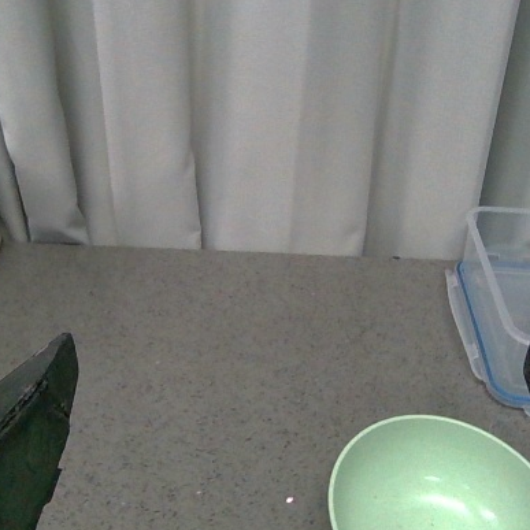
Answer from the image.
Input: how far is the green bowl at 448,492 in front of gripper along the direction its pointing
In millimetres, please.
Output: 151
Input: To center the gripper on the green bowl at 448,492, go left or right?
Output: right
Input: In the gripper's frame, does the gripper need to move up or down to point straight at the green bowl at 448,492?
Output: down
